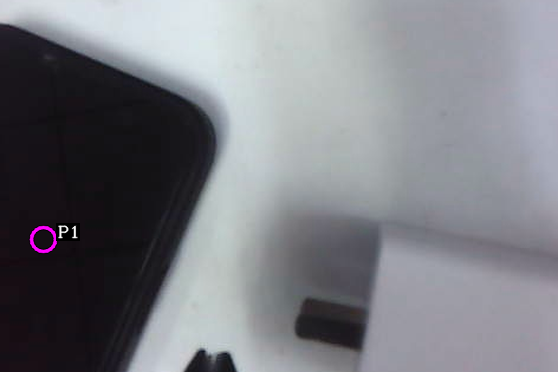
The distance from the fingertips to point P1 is 80 mm.
